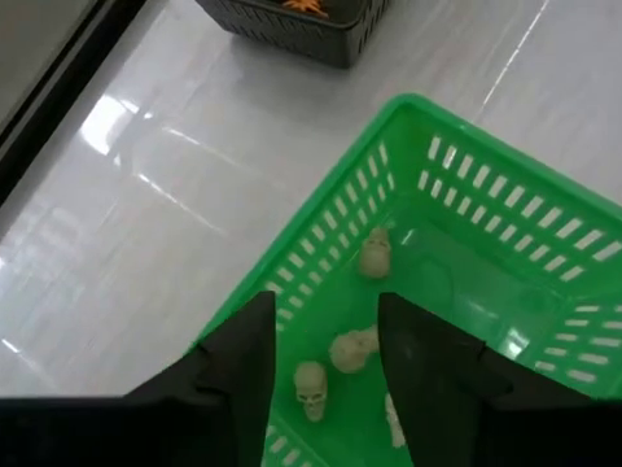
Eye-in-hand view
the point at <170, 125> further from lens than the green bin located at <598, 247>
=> yes
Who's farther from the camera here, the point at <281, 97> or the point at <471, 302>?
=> the point at <281, 97>
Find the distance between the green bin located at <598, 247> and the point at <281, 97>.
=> about 0.166 meters
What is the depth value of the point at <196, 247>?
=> about 0.222 meters
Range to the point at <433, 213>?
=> about 0.197 meters
